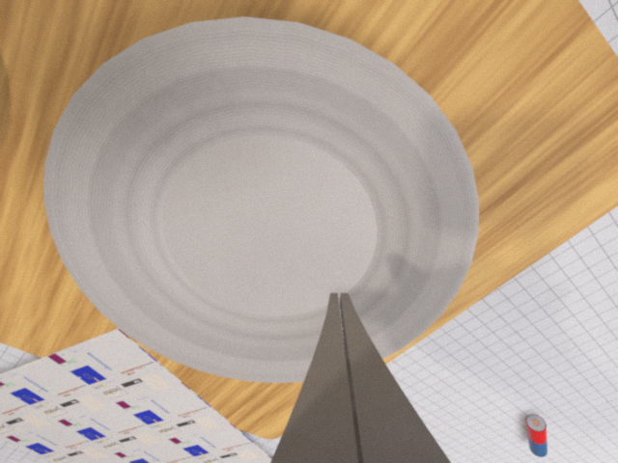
Question: Which one is less deep in the scene, the plate at (259, 196) or point (312, 314)? Answer in a sentence.
Answer: The plate at (259, 196) is closest.

Question: Let me know the depth of point (267, 205). Answer in a sentence.
Answer: Its depth is about 16.0 centimeters.

Question: depth of the battery at (537, 435)
Answer in a sentence.
Answer: The camera is 26.9 centimeters from the battery at (537, 435).

Question: Which is closer: point (461, 150), point (115, 258)? Answer in a sentence.
Answer: Point (461, 150) sits closer.

